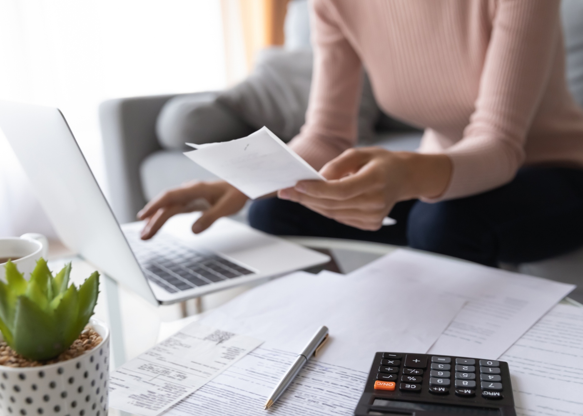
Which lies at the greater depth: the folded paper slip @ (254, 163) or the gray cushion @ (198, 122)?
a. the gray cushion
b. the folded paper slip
a. the gray cushion
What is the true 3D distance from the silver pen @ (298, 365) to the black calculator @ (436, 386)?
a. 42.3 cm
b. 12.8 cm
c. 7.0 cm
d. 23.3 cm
b. 12.8 cm
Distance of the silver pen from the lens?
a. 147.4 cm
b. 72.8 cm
b. 72.8 cm
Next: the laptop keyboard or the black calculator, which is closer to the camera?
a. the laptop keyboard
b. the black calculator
b. the black calculator
